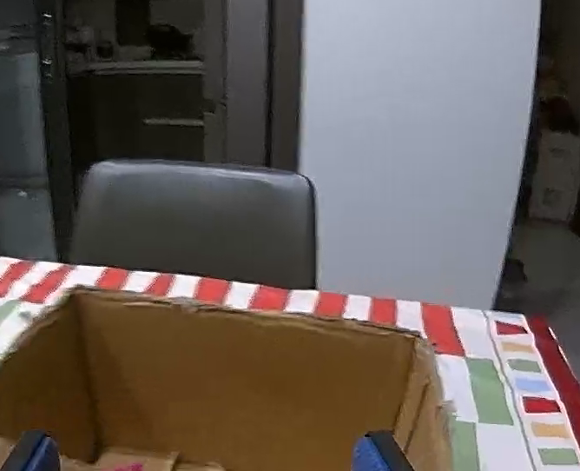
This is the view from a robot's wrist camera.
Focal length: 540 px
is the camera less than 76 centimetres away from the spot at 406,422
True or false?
True
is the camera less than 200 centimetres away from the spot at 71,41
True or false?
False
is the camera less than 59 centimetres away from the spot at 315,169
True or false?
False
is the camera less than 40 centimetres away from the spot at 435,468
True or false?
True
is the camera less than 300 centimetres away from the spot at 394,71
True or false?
True
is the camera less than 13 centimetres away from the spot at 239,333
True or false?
False
